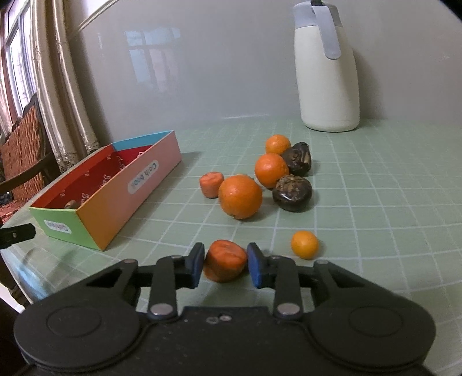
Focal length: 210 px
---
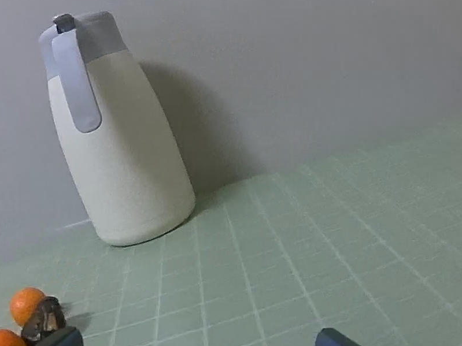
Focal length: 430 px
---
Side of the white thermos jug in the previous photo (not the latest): right.
